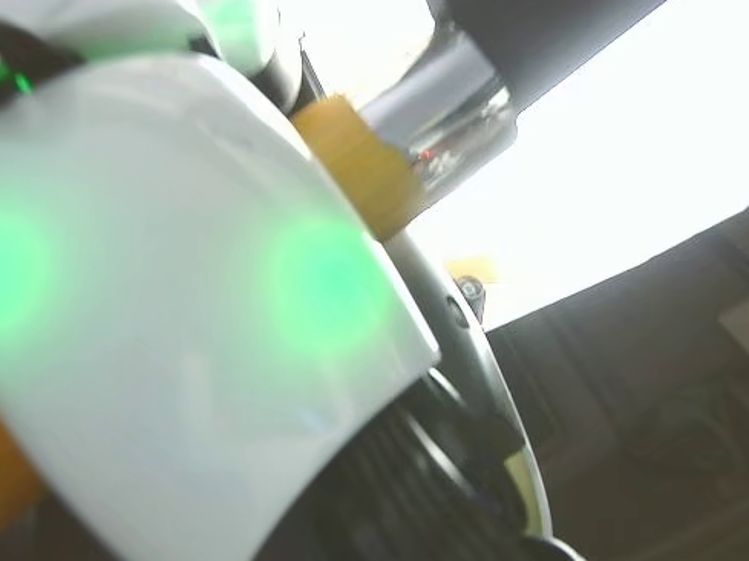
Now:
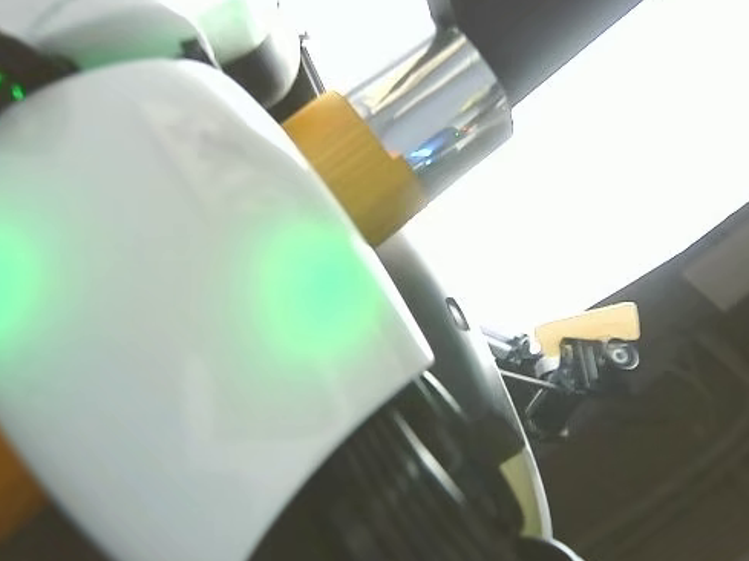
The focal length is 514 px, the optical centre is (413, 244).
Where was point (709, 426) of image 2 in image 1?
[731, 482]
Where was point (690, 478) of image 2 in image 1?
[702, 533]
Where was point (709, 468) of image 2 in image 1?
[725, 525]
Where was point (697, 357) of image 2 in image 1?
[728, 408]
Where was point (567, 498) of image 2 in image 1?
[572, 530]
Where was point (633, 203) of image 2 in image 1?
[581, 200]
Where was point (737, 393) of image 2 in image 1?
out of view
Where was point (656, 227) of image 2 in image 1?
[612, 230]
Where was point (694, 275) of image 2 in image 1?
[734, 322]
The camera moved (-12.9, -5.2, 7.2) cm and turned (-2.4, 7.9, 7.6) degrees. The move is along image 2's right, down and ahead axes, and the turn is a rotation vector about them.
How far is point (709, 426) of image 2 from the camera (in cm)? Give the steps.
Match in image 1: (731, 482)
Lens distortion: too large to triangulate
Depth by eye ≈ 180.8 cm
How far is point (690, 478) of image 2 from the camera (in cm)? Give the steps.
Match in image 1: (702, 533)
Lens distortion: too large to triangulate
Depth by eye ≈ 177.9 cm
